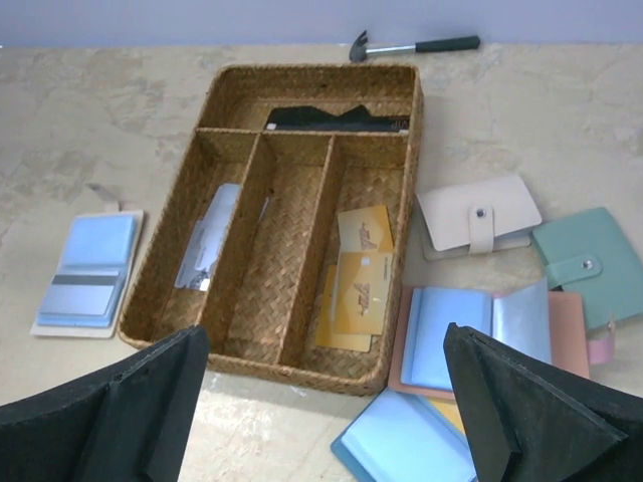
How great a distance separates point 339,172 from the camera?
48.8 cm

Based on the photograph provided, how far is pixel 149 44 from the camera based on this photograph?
2.337ft

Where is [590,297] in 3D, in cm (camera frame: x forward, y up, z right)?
(37.5, -5.0, 23.7)

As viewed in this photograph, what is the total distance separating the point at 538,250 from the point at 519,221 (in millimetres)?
34

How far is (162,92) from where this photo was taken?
65.0 cm

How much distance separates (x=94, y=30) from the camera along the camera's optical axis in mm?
719

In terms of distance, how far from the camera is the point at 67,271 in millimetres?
525

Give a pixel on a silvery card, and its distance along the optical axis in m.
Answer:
[210, 236], 0.502 m

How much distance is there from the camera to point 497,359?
10.3 centimetres

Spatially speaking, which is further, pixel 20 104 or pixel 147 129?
pixel 20 104

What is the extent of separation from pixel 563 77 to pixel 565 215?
0.622ft

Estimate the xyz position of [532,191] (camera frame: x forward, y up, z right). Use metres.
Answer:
(0.452, 0.052, 0.222)

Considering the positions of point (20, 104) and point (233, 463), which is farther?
point (20, 104)

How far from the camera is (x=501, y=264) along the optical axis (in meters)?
0.424

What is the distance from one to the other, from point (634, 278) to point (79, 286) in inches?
22.55

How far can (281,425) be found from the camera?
0.401m

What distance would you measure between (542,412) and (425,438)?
1.011 feet

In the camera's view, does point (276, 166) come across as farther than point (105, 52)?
No
